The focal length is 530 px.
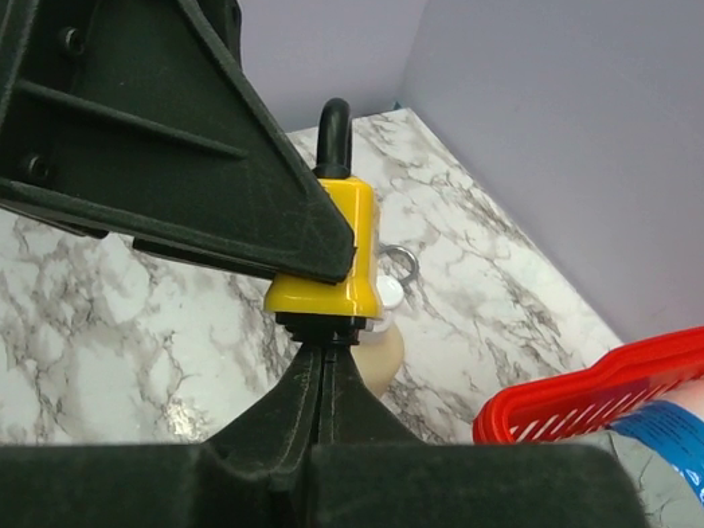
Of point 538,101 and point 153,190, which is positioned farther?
point 538,101

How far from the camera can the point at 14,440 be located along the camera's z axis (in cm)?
44.2

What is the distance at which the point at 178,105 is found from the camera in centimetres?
12.4

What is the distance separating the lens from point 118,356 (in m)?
0.51

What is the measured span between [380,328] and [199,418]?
0.21m

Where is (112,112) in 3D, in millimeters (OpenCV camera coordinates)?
(-53, -34, 117)

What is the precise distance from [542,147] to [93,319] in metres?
0.57

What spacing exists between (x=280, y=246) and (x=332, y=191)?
1.9cm

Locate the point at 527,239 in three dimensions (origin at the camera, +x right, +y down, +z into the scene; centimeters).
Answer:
(24.5, -3.3, 74.0)

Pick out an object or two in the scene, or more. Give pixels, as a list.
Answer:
- ring (398,264)

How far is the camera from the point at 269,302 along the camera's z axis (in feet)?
0.41

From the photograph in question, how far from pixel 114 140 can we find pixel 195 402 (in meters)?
0.42

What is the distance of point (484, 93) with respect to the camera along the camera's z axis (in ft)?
2.44

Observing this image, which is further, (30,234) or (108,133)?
(30,234)

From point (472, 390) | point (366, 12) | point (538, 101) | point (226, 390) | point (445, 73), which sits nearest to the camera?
point (226, 390)

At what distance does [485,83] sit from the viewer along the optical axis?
0.74 meters

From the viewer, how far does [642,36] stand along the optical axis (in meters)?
0.55

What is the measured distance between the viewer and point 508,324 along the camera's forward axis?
639mm
